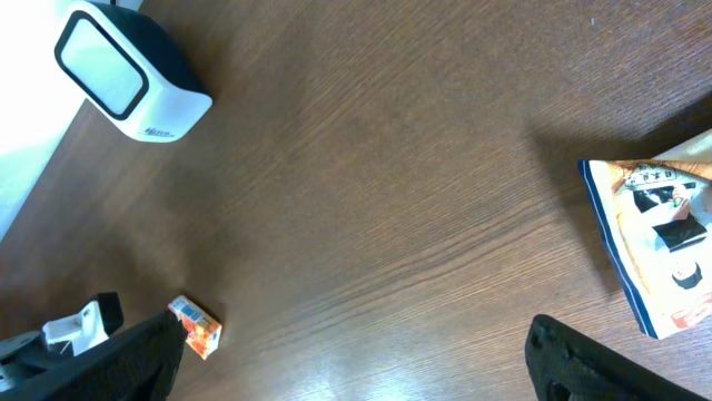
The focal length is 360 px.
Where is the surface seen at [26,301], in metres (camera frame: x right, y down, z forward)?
(-0.648, 0.201, 0.710)

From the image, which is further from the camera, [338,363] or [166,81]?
[338,363]

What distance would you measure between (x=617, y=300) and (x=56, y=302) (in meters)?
0.853

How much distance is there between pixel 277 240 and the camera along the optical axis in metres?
0.404

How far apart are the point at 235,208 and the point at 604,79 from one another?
36.7 cm

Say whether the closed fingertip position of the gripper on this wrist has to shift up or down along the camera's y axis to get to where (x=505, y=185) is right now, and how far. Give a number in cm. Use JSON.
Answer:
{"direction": "up", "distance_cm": 4.7}

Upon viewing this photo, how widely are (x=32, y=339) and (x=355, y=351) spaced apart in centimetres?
29.7

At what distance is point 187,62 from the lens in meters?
0.396

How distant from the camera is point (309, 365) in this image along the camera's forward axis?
43.1 centimetres

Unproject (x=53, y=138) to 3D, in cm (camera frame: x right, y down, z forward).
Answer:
(-44.2, -9.0, 52.8)

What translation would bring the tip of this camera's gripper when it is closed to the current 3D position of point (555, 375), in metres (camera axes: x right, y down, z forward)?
(0.047, 0.006, -0.013)

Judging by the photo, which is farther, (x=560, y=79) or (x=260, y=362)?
(x=260, y=362)

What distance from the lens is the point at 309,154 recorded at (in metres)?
0.360

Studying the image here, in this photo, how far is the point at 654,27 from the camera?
0.232 m

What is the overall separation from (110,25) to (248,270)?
28.2cm

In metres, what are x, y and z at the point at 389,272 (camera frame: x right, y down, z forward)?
(0.036, 0.071, 0.355)

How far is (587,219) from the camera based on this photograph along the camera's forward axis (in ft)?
0.896

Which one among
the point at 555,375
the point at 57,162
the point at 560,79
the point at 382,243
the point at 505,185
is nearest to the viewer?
the point at 555,375

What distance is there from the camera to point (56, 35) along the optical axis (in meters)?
0.335

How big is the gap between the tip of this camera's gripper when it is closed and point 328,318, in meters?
0.322

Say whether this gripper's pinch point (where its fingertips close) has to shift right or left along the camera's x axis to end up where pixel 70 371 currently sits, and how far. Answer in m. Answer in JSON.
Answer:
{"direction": "left", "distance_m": 0.049}

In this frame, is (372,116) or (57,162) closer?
(372,116)

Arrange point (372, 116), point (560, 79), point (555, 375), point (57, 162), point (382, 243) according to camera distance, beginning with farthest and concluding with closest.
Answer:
point (57, 162)
point (382, 243)
point (372, 116)
point (560, 79)
point (555, 375)

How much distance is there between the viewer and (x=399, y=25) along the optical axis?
29.6cm

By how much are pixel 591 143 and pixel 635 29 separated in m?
0.076

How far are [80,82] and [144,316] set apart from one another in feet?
1.175

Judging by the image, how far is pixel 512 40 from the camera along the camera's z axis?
0.871 ft
